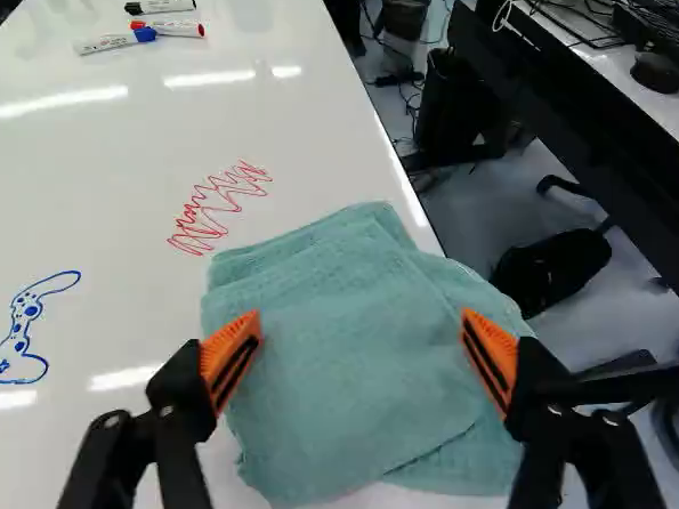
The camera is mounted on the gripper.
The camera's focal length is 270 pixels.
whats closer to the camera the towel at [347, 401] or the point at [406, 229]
The towel at [347, 401]
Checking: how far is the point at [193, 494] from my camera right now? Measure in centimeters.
Around 8.3 centimeters
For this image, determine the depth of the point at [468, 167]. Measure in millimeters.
Around 1390 millimeters
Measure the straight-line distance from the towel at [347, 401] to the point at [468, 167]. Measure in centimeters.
Around 150.4 centimeters
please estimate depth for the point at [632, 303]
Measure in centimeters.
Around 100.2 centimeters
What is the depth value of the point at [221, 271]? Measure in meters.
Around 0.219 meters
